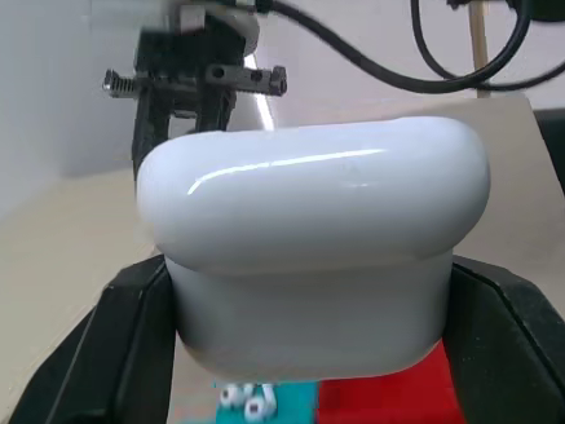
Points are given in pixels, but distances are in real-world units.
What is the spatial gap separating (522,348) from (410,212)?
24 millimetres

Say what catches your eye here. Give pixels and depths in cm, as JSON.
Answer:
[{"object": "case", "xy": [309, 243], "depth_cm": 7.3}]

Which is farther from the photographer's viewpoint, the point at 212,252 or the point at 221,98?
the point at 221,98

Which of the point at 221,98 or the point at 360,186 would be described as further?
the point at 221,98

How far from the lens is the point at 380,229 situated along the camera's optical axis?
0.072 m

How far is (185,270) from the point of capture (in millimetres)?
83

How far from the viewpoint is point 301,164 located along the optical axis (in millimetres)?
73

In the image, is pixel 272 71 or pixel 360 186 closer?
pixel 360 186

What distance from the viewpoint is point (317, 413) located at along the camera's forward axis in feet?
0.779

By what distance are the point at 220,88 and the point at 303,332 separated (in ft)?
0.635

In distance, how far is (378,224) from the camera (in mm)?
71

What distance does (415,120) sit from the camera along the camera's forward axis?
78 mm

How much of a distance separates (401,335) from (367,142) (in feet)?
0.115

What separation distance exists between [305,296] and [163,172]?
31 millimetres

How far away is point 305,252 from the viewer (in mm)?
74

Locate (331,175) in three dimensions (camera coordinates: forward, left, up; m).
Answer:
(0.072, -0.007, 0.005)

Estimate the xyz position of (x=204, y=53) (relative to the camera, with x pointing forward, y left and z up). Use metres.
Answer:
(0.252, 0.038, 0.077)

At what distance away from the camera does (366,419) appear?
0.750ft
